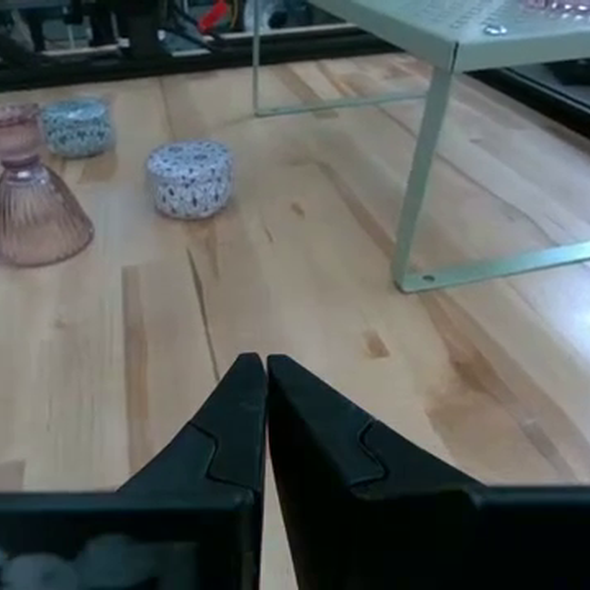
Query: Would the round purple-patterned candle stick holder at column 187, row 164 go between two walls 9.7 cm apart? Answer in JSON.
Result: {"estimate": true}
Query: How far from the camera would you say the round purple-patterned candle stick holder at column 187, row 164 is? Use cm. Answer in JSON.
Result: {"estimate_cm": 36.3}
